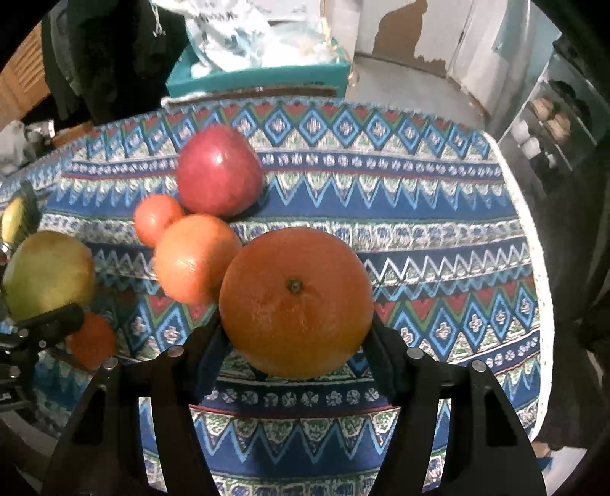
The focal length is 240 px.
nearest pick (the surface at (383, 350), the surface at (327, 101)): The surface at (383, 350)
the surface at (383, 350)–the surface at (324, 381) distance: 0.088 m
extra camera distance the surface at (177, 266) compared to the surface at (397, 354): 0.054 m
